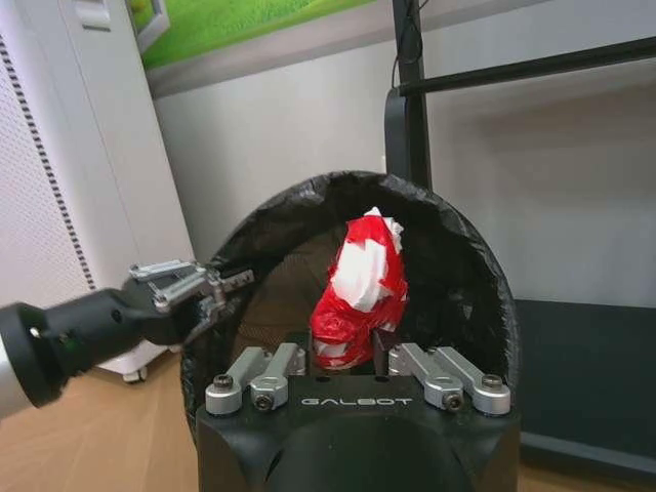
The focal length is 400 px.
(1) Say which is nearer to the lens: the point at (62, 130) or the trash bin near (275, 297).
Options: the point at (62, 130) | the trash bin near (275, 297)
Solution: the trash bin near (275, 297)
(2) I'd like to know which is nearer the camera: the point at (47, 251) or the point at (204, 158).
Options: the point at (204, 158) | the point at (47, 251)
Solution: the point at (47, 251)
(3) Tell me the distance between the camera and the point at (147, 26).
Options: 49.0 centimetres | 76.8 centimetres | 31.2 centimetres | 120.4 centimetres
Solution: 120.4 centimetres
